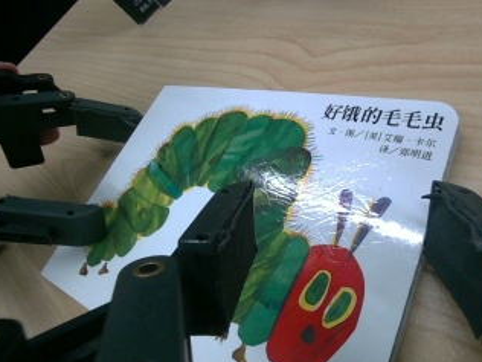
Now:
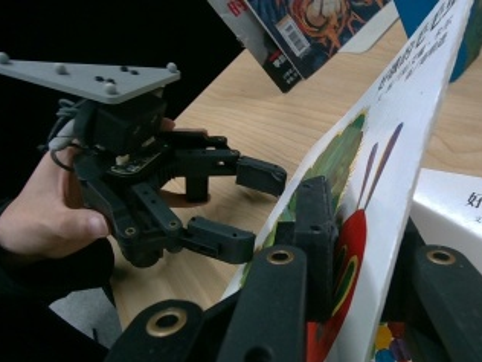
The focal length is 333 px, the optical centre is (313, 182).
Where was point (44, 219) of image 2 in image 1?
out of view
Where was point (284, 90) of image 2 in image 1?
[139, 21]
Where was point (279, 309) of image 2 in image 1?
on the gripper
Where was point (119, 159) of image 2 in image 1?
out of view
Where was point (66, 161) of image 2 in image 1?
out of view
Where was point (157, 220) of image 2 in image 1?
out of view
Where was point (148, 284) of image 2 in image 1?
out of view
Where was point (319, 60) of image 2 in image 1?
out of view
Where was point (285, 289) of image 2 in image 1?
on the gripper
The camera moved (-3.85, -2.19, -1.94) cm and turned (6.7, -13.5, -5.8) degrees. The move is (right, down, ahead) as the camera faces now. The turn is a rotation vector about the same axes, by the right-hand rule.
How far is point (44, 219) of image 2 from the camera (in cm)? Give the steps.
In image 1: out of view, so can't triangulate
Depth by eye ≈ 21.6 cm
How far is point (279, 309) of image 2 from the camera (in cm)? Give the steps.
In image 1: it moves with the camera, so can't triangulate
Depth by eye ≈ 5.5 cm
